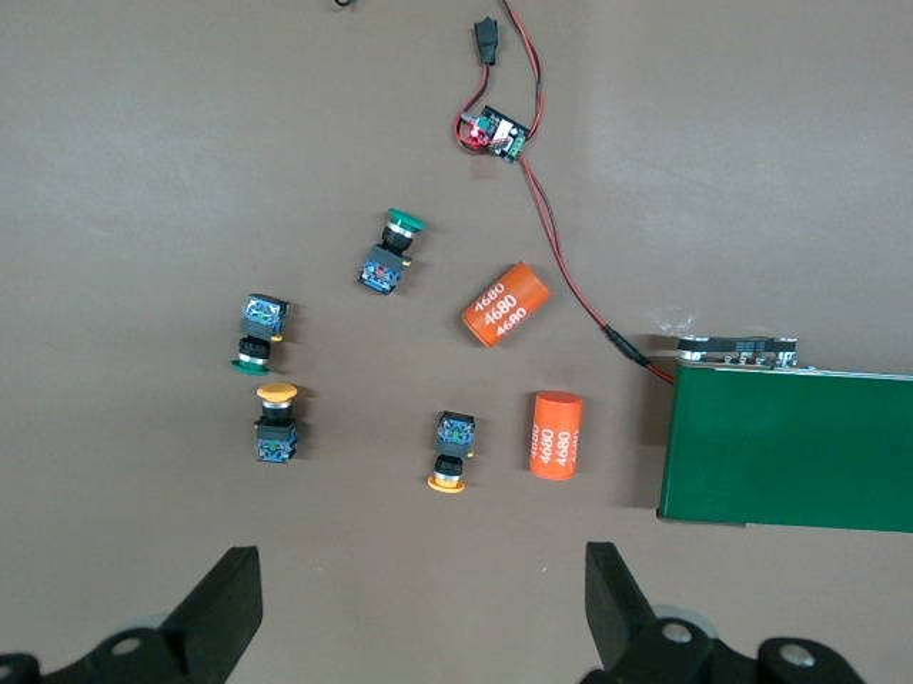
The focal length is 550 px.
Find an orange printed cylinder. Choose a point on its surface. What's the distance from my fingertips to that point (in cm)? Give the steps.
Where the fingertips would meet: pixel (426, 556), depth ≈ 16.4 cm
Orange printed cylinder: pixel (518, 292), depth ≈ 51.8 cm
Forward = object depth − fingertip depth = 51.8 − 16.4 = 35.4 cm
Right of the fingertips ≈ 6.4 cm
Down from the fingertips ≈ -11.4 cm
Distance = √(forward² + right² + down²) = √(35.4² + 6.4² + (-11.4)²) = 37.7 cm
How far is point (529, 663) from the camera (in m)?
0.633
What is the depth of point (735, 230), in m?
0.543
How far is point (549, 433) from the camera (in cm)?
54.1
